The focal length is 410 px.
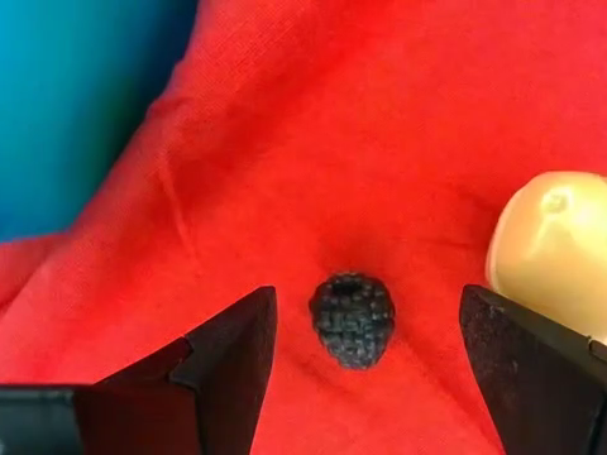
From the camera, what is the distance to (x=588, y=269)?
0.289 feet

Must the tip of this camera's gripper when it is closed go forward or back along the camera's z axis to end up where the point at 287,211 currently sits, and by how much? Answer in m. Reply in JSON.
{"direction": "forward", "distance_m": 0.021}

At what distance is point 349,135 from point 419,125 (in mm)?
22

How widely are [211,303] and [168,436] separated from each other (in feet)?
0.270

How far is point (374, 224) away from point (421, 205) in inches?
0.61

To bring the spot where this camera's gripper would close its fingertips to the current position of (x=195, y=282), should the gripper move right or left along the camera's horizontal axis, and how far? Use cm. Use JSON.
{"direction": "left", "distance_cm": 4.9}

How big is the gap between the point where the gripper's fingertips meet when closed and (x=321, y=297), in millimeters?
15

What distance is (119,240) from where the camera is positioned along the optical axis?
0.443ft

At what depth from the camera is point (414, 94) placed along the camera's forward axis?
125 mm

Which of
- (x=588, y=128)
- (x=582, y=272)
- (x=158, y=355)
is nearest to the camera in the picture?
(x=158, y=355)

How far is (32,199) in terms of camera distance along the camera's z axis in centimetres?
10.9

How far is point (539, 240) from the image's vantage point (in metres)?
0.091

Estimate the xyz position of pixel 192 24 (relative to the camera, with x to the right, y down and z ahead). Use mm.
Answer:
(-35, -65, 132)

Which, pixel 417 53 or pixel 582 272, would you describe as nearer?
pixel 582 272

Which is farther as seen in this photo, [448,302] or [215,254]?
[215,254]

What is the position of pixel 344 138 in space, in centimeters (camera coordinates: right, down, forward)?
(1.3, -2.8, 12.8)

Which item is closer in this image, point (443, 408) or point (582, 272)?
point (582, 272)

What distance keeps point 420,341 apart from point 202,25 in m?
0.121

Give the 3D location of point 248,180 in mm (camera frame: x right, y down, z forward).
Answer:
(-17, -15, 131)

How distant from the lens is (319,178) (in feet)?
0.421

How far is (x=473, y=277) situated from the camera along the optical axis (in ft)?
0.406

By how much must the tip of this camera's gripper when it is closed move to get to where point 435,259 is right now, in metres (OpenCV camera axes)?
(0.026, -0.010, 0.016)

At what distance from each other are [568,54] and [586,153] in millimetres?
30

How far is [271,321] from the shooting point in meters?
0.100

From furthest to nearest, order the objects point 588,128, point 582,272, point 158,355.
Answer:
point 588,128 → point 582,272 → point 158,355

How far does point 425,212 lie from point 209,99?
7.7 centimetres

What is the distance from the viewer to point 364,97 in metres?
0.127
